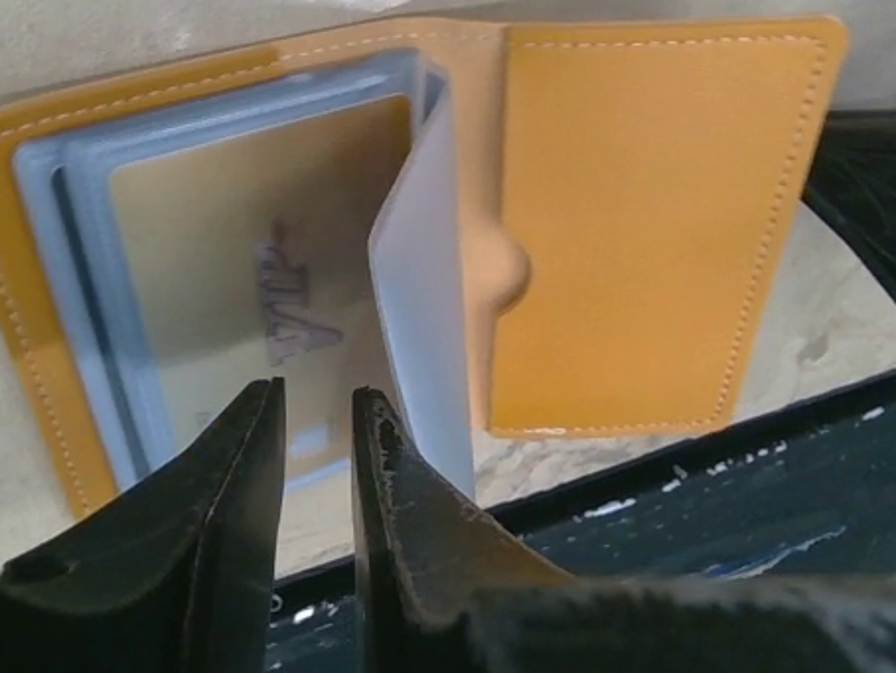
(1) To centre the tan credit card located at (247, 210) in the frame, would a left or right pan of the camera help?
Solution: Left
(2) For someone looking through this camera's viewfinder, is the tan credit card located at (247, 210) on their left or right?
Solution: Left
